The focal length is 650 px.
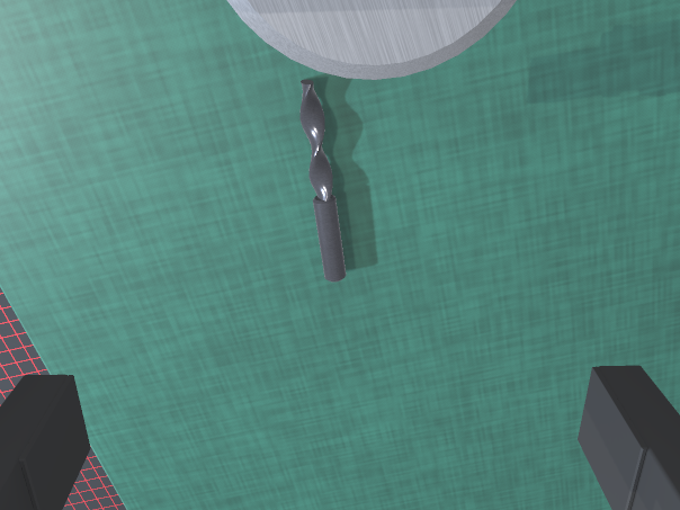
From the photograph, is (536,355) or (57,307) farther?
(536,355)

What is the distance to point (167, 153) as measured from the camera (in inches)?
10.30

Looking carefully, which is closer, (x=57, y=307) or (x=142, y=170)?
(x=142, y=170)

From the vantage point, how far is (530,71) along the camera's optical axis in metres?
0.25

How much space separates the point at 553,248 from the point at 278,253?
4.82 inches

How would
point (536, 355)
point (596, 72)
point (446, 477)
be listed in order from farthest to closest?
point (446, 477) → point (536, 355) → point (596, 72)

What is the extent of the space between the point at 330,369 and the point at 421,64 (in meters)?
0.20

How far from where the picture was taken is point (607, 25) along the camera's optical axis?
24.6 centimetres

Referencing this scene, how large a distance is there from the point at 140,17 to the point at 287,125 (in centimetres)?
6.6

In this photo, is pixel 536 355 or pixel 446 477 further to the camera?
pixel 446 477

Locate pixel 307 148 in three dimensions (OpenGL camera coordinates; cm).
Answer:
(-1.3, 4.3, -26.3)

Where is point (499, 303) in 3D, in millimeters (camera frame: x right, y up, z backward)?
(74, -23, -303)

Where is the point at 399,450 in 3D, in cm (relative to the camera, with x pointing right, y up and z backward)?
(3.1, -10.4, -34.4)

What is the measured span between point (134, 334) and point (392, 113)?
155 mm

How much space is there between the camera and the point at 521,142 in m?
0.27

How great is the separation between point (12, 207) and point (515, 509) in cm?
30.4

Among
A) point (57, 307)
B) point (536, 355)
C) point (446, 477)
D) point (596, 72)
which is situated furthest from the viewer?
point (446, 477)

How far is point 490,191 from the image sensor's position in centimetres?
27.6

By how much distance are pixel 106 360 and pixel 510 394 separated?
0.653ft

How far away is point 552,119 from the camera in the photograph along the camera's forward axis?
263 mm

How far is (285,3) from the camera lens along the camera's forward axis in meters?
0.13

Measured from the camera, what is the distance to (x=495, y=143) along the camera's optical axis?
0.873 ft

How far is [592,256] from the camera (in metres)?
0.29
